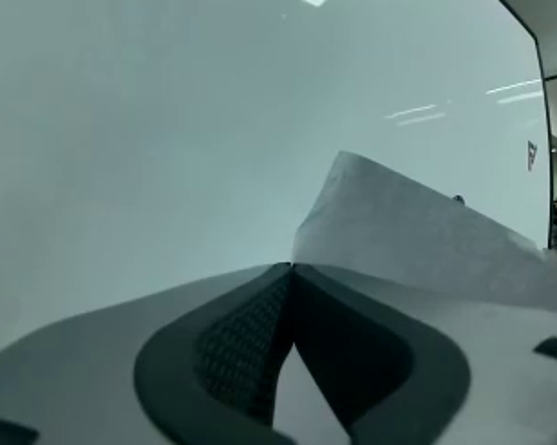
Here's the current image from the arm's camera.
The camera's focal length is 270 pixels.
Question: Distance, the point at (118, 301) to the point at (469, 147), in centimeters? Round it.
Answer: Close to 39 centimeters.

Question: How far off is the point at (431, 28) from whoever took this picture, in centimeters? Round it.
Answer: 24 centimeters or so.

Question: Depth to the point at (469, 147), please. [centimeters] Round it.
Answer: About 29 centimeters.

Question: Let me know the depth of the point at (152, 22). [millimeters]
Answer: Estimated at 140 millimeters.

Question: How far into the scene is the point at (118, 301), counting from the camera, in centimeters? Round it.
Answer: 17 centimeters.

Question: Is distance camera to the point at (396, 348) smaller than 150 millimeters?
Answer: Yes.

